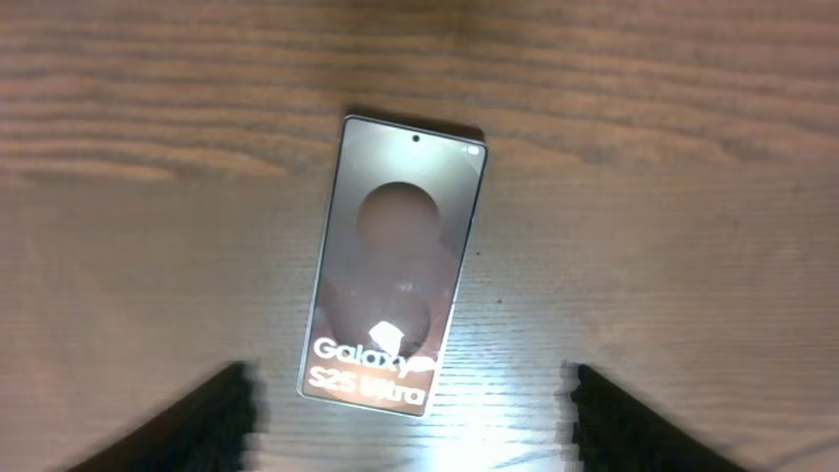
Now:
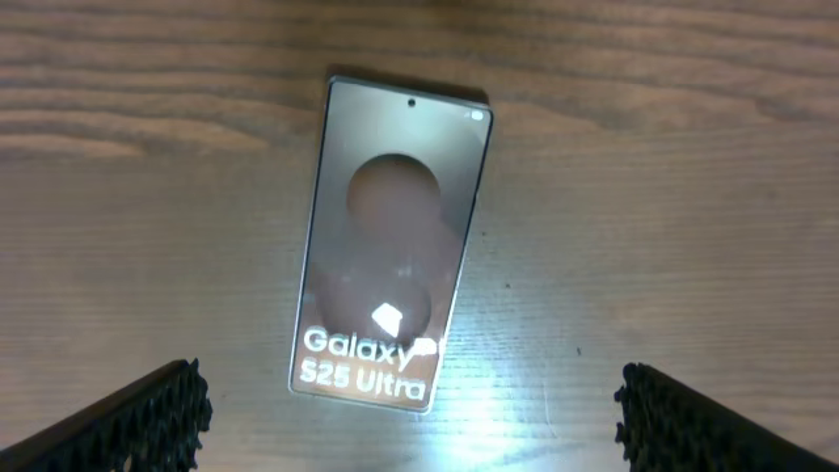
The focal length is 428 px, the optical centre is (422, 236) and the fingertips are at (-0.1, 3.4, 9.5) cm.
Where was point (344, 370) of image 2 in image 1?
[350, 376]
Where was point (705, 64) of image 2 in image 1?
[675, 109]
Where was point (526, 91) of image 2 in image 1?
[517, 129]
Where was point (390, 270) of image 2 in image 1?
[393, 286]
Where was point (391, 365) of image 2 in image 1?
[393, 372]
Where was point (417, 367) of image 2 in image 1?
[416, 375]
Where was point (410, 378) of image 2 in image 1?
[410, 384]
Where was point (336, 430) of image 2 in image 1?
[341, 432]
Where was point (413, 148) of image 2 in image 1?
[417, 178]
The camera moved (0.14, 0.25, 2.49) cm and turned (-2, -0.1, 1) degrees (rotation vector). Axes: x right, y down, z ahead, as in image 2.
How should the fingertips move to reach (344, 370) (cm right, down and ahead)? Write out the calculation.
Same point in image 1: (350, 376)
Lens distortion: small
Without the rotation = (350, 376) rotated by (2, 0.1, -1) degrees = (354, 361)
Shift in x = 354 - 344 = 10 px
Pixels from centre = 354 - 422 = -68 px
Depth = (focal length * move right - pixels from centre * move ahead) / shift = (428 * 0.14 - (-68) * 2.49) / 10 = (59.92 - (-169.32)) / 10 = 229.24 / 10 = 22.9 cm
Right of the camera = (x - centre x) * depth / focal length = (344 - 422) * 22.9 / 428 = -4.2 cm
Down from the camera = (y - centre y) * depth / focal length = (370 - 236) * 22.9 / 428 = 7.2 cm
Offset = (right, down, depth) - fingertips = (-4.2, 7.2, 22.9) - (-0.1, 3.4, 9.5) = (-4.1, 3.8, 13.4) cm
Between the fingers? no
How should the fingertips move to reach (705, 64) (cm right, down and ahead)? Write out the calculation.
Same point in image 1: (675, 109)
Lens distortion: small
Without the rotation = (675, 109) rotated by (2, 0.1, -1) degrees = (676, 88)
Shift in x = 676 - 705 = -29 px
Pixels from centre = 676 - 422 = 254 px
Depth = (focal length * move right - pixels from centre * move ahead) / shift = (428 * 0.14 - 254 * 2.49) / (-29) = (59.92 - 632.46) / (-29) = -572.54 / (-29) = 19.7 cm
Right of the camera ~ 13.2 cm
Down from the camera ~ -8.0 cm
Offset = (right, down, depth) - fingertips = (13.2, -8.0, 19.7) - (-0.1, 3.4, 9.5) = (13.3, -11.4, 10.2) cm
Between the fingers? no
